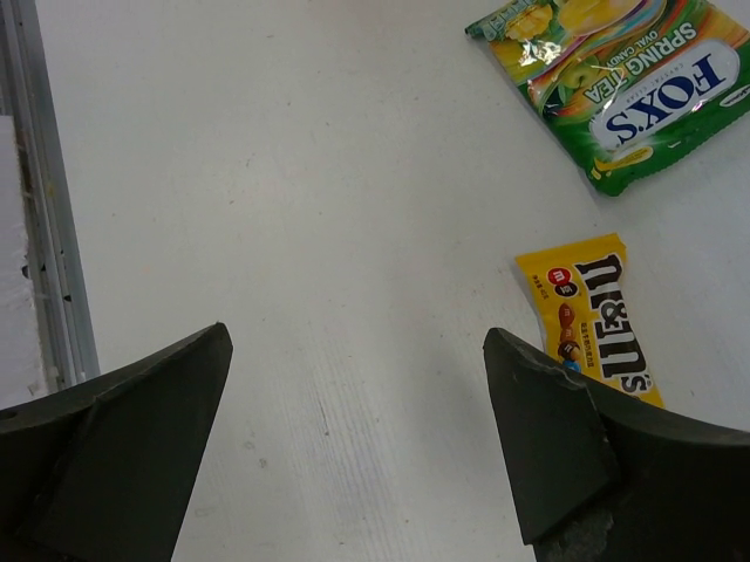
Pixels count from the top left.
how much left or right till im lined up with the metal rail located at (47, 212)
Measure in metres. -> Maybe 0.270 metres to the left.
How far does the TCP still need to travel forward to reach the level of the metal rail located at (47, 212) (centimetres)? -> I'd say 20.6 centimetres.
